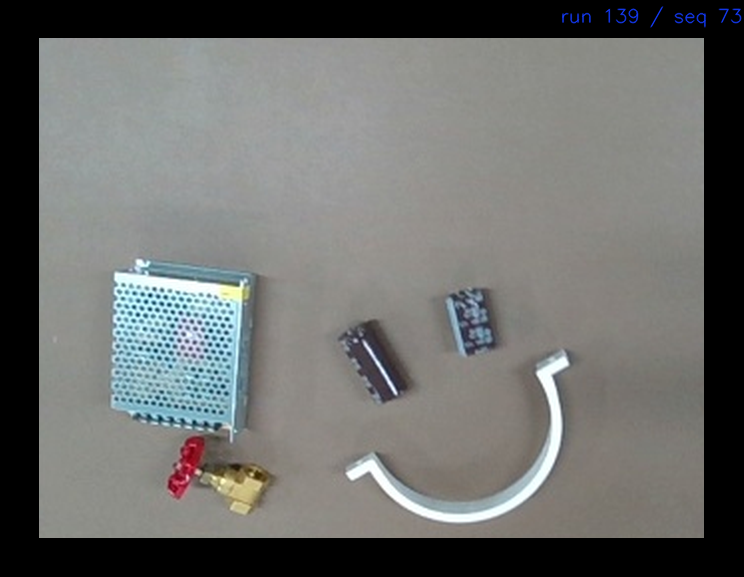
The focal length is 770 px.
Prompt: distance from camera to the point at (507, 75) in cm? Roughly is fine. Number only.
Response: 58

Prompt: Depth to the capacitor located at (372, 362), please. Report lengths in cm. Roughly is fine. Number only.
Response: 60

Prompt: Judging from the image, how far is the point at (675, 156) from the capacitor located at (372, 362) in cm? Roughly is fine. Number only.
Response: 28

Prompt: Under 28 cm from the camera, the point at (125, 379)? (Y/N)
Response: N

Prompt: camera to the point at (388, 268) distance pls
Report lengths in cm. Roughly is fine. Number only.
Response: 61

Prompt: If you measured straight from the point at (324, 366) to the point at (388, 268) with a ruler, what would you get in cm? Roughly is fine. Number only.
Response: 10

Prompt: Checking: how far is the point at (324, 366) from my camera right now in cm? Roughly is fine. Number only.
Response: 63

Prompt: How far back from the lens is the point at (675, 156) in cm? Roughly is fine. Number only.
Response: 57

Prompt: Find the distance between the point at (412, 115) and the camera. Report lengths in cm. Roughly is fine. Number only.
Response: 59

